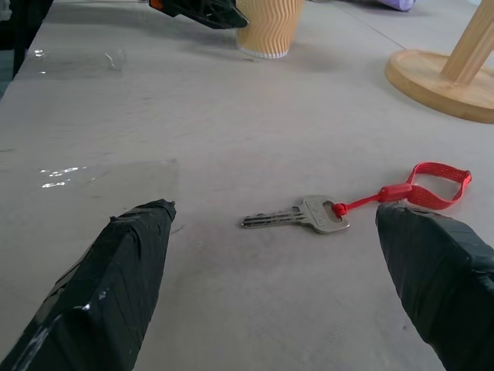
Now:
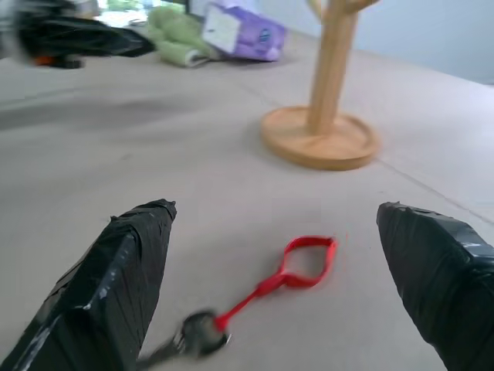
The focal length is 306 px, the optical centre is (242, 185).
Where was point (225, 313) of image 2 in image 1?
[345, 204]
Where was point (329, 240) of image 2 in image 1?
[466, 173]
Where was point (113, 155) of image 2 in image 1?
[236, 56]
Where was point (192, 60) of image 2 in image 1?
out of view
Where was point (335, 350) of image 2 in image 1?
hidden
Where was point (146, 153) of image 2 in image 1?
[268, 61]
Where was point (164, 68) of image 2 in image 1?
out of view
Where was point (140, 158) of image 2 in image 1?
[261, 63]
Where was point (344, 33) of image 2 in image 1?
out of view
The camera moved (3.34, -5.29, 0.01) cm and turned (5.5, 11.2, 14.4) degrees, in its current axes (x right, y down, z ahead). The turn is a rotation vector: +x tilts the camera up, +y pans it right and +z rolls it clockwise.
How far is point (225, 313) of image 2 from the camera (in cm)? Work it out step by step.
Same point in image 1: (345, 204)
Lens distortion: small
With the camera's turn undone = (345, 204) rotated by (-5.5, -11.2, -14.4) degrees = (288, 214)
Shift in y = 214 − 313 = -99 px
Pixels from centre = 214 − 185 = 29 px
Depth = (focal length × move down − pixels from centre × move ahead) ÷ shift = (306 × (-5.29) − 29 × 0.01) ÷ (-99) = (-1618.74 − 0.29) ÷ (-99) = -1619.03 ÷ (-99) = 16.4 cm
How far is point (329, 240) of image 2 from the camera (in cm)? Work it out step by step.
Same point in image 1: (466, 173)
Lens distortion: small
With the camera's turn undone = (466, 173) rotated by (-5.5, -11.2, -14.4) degrees = (379, 160)
Shift in y = 160 − 240 = -80 px
Pixels from centre = 160 − 185 = -25 px
Depth = (focal length × move down − pixels from centre × move ahead) ÷ shift = (306 × (-5.29) − (-25) × 0.01) ÷ (-80) = (-1618.74 − (-0.25)) ÷ (-80) = -1618.49 ÷ (-80) = 20.2 cm
